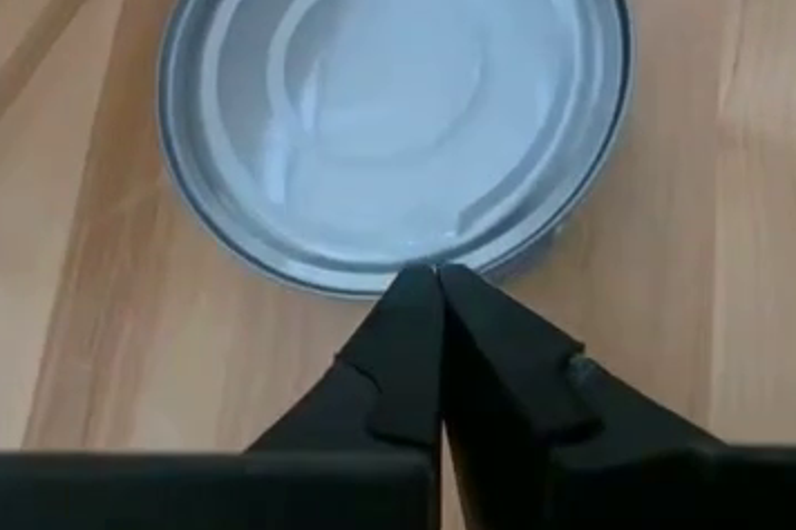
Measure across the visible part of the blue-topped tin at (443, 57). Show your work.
Physical size ≈ 8.2 cm
Opposite edges: (159, 118), (627, 19)
Apparent size = √((627 - 159)² + (118 - 19)²) = 478 px
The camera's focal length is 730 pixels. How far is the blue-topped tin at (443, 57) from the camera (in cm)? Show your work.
Distance = focal length · physical size / apparent size = 730 · 8.2 / 478 = 12.5 cm
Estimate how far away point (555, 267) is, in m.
0.145
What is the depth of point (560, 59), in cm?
12.1
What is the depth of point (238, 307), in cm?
15.9
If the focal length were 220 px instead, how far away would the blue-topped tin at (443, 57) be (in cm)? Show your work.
Distance = focal length · physical size / apparent size = 220 · 8.2 / 478 = 3.8 cm
